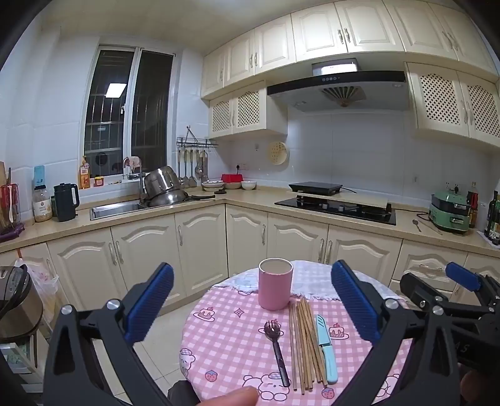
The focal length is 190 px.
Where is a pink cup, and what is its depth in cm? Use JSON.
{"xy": [277, 295], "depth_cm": 41.6}
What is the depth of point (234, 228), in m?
1.45
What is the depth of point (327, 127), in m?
1.39
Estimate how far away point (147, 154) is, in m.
1.54
